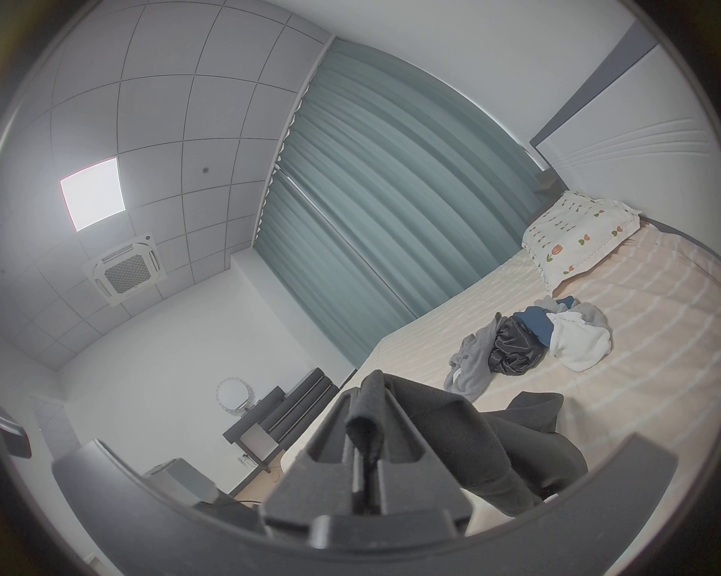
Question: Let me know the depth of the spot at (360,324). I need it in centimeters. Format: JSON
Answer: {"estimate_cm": 258.0}

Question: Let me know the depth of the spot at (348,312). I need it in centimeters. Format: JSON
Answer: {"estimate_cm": 260.5}

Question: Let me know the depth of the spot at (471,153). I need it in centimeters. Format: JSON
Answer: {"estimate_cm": 113.4}

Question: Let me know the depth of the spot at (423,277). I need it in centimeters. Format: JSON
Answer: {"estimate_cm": 180.5}

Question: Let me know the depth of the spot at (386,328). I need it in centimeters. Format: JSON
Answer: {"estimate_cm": 236.7}

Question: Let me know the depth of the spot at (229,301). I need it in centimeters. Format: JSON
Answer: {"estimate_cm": 290.3}

